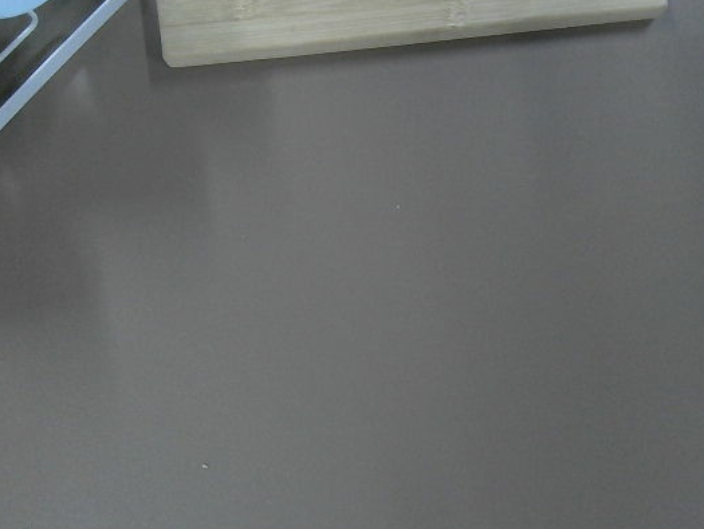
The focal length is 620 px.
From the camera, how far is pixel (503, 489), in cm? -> 39.3 centimeters
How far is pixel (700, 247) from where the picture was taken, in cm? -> 40.7 centimeters
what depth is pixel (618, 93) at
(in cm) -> 41.1 centimeters
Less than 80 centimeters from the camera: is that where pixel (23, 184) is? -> Yes
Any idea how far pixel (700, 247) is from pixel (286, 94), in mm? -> 292 millimeters
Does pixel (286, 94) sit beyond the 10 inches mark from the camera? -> Yes
